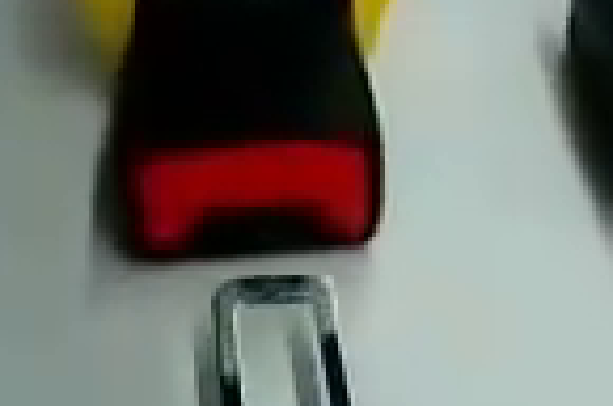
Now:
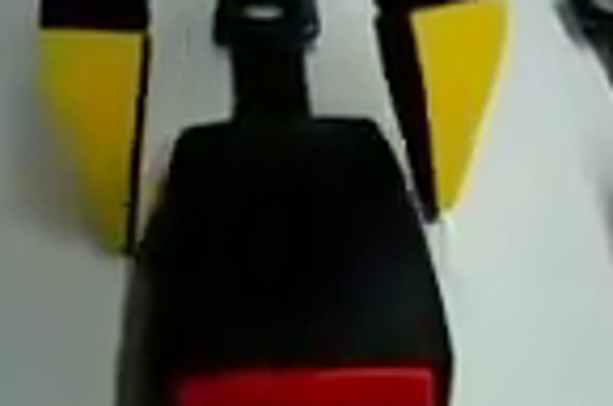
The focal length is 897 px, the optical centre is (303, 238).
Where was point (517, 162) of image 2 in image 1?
[468, 37]
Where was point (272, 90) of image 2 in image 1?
out of view
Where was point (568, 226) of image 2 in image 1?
[516, 89]
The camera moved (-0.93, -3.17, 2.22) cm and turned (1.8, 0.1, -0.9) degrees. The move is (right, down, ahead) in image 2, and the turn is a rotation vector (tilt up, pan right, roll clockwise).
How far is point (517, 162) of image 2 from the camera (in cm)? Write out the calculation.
Same point in image 1: (468, 37)
Lens distortion: too large to triangulate
Depth by eye ≈ 22.3 cm
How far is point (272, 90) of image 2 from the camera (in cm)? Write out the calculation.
Same point in image 1: out of view, so can't triangulate
Depth by eye ≈ 23.1 cm
